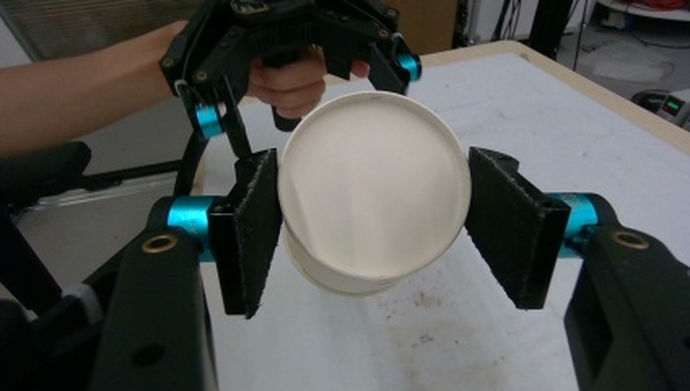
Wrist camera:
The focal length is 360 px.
Seen from the camera, the spot at <663, 214> lies at a depth of 31.2 centimeters.
Seen from the camera, the spot at <243, 285> lies at a depth of 7.7 centimeters.
Seen from the camera, the spot at <106, 274> lies at a depth of 6.9 centimeters.
Seen from the camera, the spot at <65, 202> lies at a depth of 159.9 centimeters.
